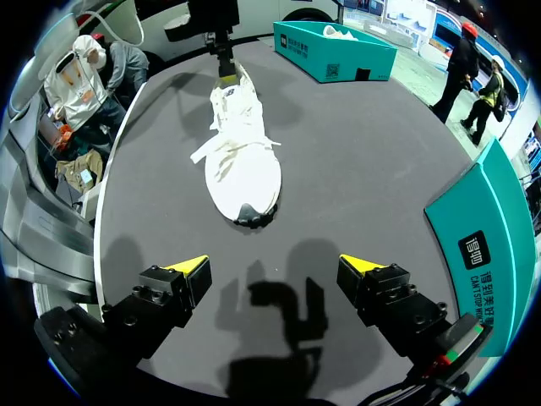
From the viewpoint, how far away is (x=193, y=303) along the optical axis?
76 millimetres

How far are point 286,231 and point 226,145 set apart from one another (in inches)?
5.37

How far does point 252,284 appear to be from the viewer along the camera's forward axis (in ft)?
0.669

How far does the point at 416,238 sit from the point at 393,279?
223 millimetres

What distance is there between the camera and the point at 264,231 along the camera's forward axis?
0.236 metres

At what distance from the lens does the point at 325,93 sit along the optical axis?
38.6cm

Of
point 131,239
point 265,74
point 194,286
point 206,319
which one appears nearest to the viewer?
point 194,286

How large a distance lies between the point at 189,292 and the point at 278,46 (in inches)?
30.41

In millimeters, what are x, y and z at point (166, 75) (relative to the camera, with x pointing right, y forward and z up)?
(-500, 586, 554)

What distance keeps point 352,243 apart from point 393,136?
257 mm

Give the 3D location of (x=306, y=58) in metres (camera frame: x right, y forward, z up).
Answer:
(0.094, 0.407, 0.395)

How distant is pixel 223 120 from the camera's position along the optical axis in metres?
0.231

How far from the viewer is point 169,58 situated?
1531 millimetres

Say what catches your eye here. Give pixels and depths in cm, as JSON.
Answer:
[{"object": "shoe", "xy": [242, 160], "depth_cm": 21.5}]

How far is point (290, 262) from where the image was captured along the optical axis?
21.5cm

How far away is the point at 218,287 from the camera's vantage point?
0.203 metres

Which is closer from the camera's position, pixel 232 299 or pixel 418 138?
pixel 232 299

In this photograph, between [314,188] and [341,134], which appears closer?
[314,188]
